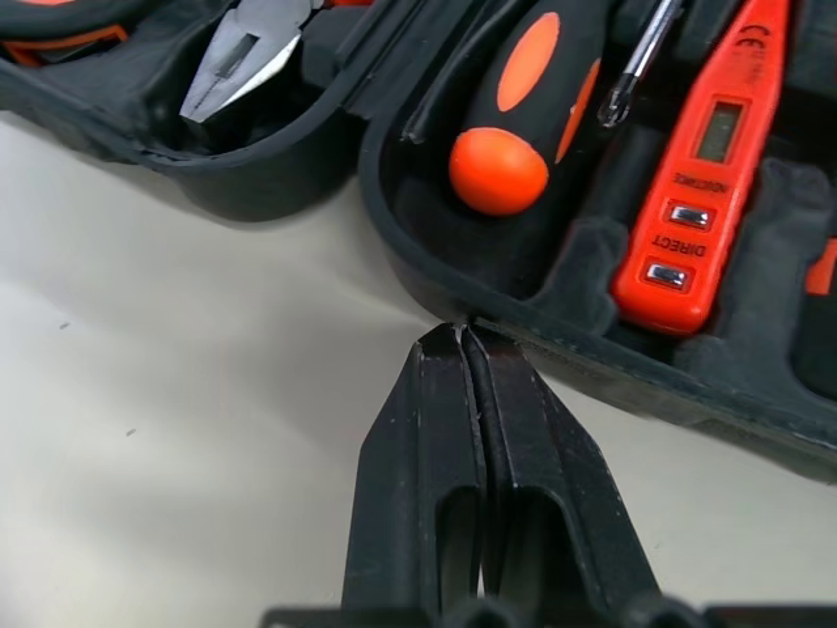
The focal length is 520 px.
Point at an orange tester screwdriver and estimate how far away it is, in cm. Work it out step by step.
Position in the image: (699, 169)
Opposite edges: (667, 147), (752, 176)
Span in pixels = √((752 − 667)² + (176 − 147)²) = 90 px
Physical span ≈ 1.7 cm
Distance = focal length × physical span / span in pixels = 520 × 1.7 / 90 = 9.8 cm
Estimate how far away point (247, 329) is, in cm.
11.2
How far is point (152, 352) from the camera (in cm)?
11.3
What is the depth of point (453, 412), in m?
0.07
